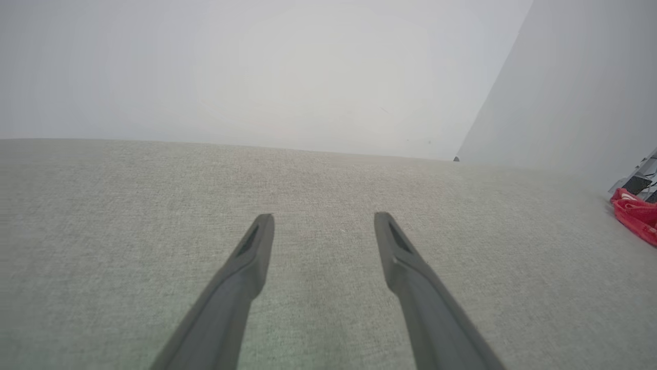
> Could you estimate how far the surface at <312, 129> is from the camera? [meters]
0.564 m
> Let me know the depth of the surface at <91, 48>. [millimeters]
396 mm
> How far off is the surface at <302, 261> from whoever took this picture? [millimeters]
177 mm
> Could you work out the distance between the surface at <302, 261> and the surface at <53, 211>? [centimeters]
19.3 cm
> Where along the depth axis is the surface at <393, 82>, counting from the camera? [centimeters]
54.0 cm
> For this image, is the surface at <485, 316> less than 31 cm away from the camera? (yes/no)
Yes
